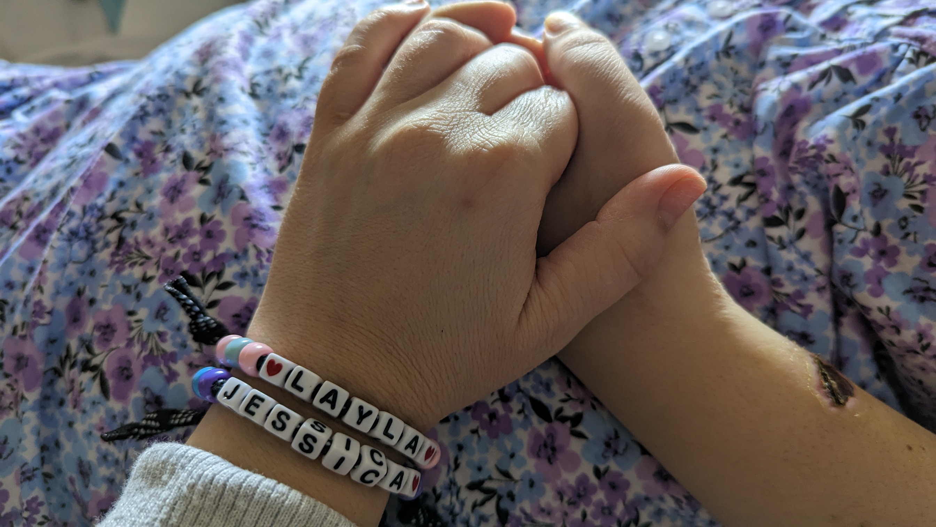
### The length of the beaded bracelet at (x=308, y=435) is what? Roughly is fine.
0.06 metres

### Find the depth of the bracelet with name layla at (x=326, y=397). Roughly is fine.
0.16 metres

### What size is the bracelet with name layla at (x=326, y=397) along its longest edge? Roughly is fine.
0.06 metres

